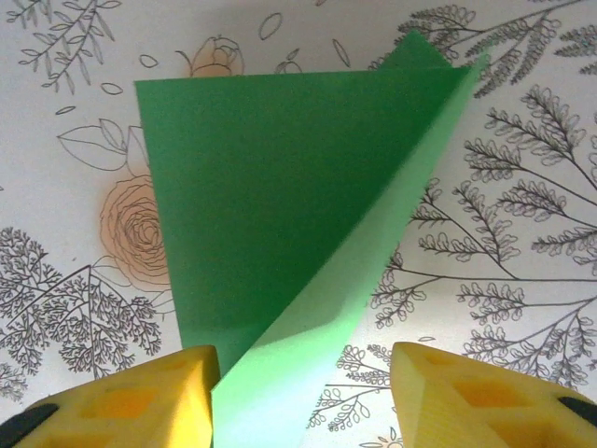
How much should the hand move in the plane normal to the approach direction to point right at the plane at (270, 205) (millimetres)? Left 10 mm, then up 32 mm.
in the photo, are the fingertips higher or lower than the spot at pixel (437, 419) Higher.
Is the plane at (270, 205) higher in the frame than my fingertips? Yes.
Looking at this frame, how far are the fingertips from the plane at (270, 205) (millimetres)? 43 mm.
